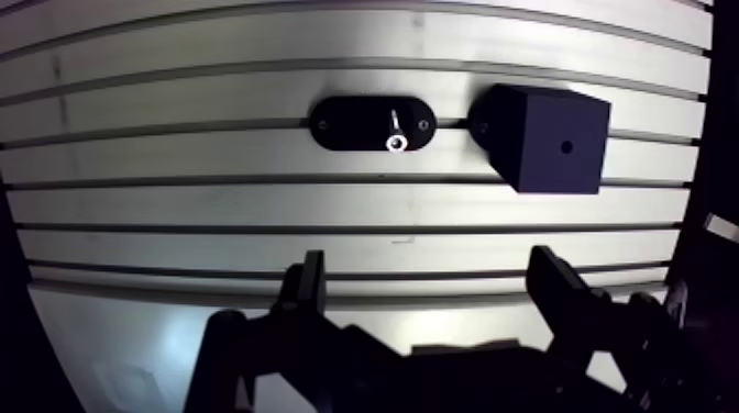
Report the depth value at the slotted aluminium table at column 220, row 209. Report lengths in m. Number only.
0.383
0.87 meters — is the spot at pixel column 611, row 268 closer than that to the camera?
yes
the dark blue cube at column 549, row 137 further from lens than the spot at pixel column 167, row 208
no
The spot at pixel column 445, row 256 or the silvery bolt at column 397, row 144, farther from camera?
spot at pixel column 445, row 256
